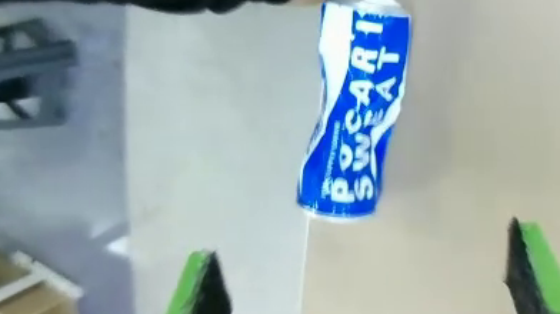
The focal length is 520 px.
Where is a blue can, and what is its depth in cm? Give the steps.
Location: (363, 44)
Endpoints: (322, 99), (399, 109)
Size in the image = √((399 - 322)² + (109 - 99)²) = 78 px
Physical size ≈ 4.5 cm
Depth = focal length × physical size / size in the image = 520 × 4.5 / 78 = 30.0 cm
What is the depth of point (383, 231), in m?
0.34
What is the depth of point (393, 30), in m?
0.28
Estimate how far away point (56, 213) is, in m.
1.85
